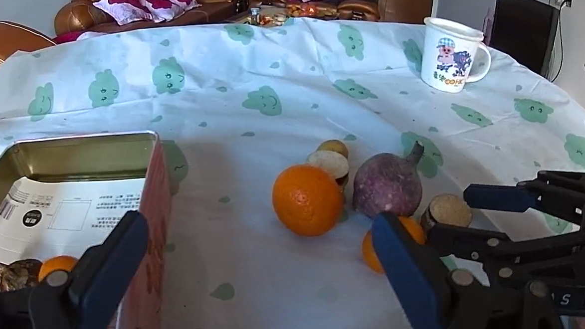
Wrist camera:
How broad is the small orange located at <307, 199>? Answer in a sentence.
From the image, the width of the small orange located at <307, 199> is estimated at 45 mm.
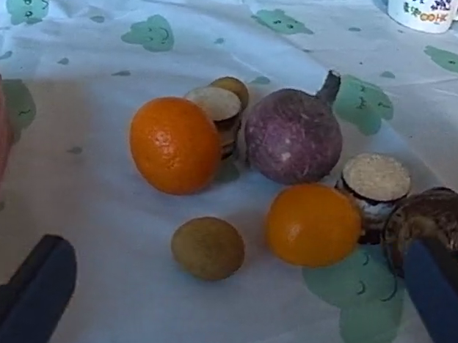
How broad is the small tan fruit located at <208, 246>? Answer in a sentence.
From the image, the width of the small tan fruit located at <208, 246> is estimated at 28 mm.
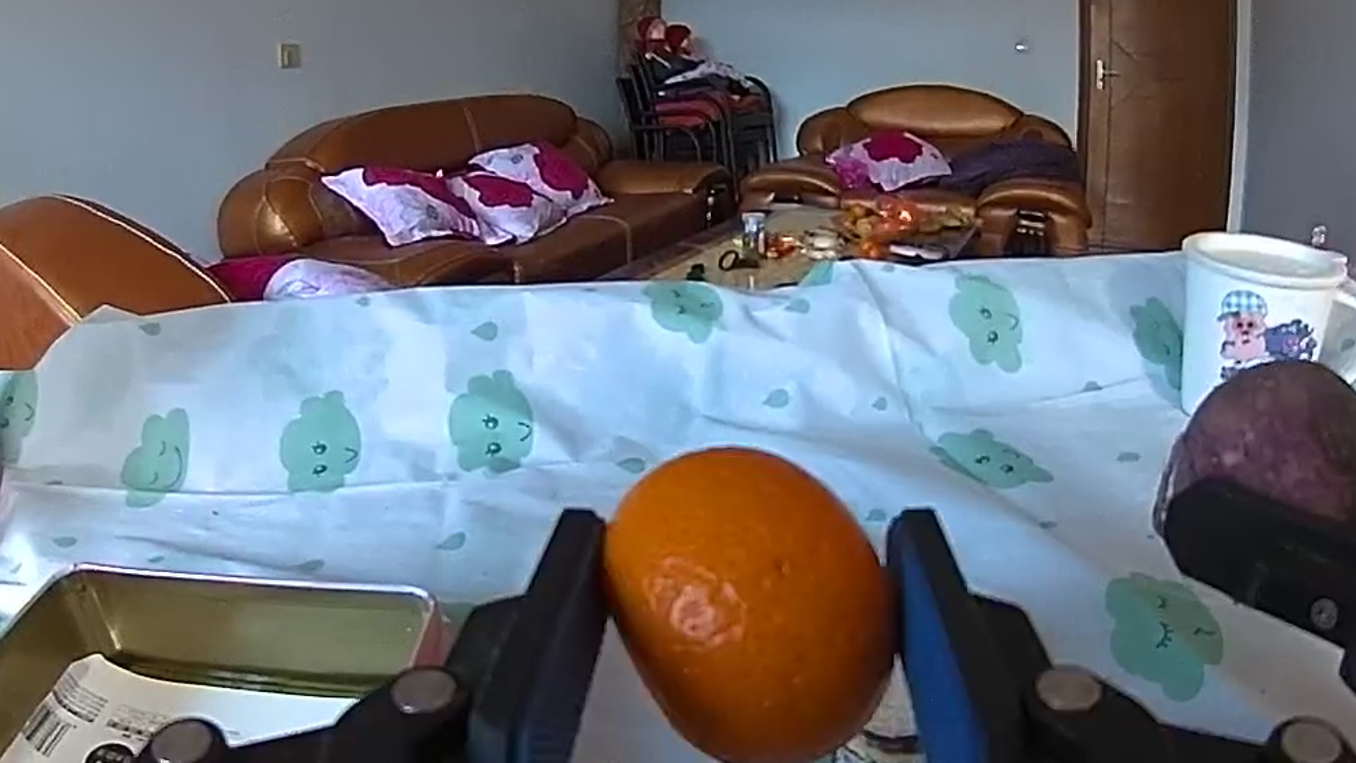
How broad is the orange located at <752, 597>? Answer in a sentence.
From the image, the width of the orange located at <752, 597> is estimated at 34 mm.
